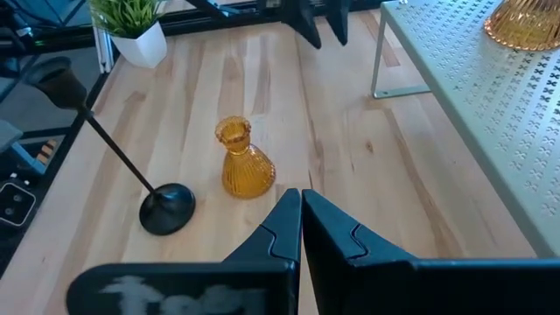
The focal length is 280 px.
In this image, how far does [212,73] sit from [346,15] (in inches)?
9.88

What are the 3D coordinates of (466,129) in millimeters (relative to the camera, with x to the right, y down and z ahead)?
(141, -20, 212)

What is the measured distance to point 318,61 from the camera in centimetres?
50.8

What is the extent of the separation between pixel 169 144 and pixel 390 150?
314 mm

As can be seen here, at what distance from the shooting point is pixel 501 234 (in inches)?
11.44

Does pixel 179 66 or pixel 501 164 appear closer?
pixel 501 164

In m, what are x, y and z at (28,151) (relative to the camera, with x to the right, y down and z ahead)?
(-0.393, -0.007, 0.442)

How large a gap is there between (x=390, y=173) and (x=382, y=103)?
12.7cm

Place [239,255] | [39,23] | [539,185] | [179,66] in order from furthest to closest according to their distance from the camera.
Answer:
1. [39,23]
2. [179,66]
3. [539,185]
4. [239,255]

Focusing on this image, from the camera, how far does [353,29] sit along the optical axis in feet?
1.83

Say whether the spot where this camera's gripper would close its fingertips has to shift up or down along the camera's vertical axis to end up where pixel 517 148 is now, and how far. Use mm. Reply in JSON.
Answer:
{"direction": "up", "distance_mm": 24}

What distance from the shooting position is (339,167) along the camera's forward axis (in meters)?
0.36

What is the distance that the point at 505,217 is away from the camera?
301mm

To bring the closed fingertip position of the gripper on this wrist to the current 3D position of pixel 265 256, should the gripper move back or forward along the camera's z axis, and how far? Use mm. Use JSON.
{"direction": "back", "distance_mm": 50}

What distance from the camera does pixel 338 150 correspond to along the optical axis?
1.251 ft

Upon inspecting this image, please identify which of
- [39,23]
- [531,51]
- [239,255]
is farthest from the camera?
[39,23]

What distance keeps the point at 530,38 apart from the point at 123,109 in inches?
21.58

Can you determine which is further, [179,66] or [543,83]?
[179,66]

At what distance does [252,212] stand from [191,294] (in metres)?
0.31

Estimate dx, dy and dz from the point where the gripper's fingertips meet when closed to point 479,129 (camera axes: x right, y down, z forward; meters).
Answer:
(0.137, -0.038, 0.099)

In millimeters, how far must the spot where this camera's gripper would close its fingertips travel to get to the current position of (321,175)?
255

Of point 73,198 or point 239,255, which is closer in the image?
point 239,255

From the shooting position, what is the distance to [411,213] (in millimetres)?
316

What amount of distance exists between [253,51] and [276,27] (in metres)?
0.09

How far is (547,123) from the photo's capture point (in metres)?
0.20

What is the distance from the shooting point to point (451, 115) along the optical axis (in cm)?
22.7

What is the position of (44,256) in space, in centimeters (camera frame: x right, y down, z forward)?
(-27.7, 11.9, 33.3)
